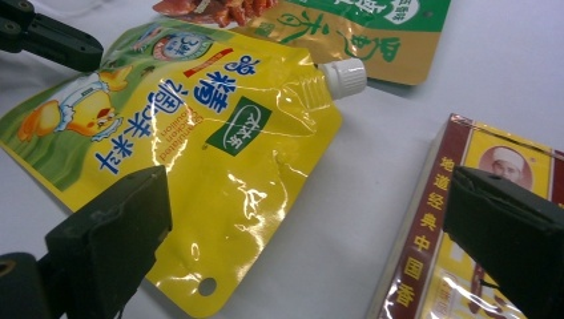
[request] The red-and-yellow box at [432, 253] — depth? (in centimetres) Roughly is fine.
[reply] 11
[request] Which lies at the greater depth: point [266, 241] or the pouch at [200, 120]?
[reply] pouch at [200, 120]
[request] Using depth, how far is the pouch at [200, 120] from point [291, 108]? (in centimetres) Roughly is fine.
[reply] 5
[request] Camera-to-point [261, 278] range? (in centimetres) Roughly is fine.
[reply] 14
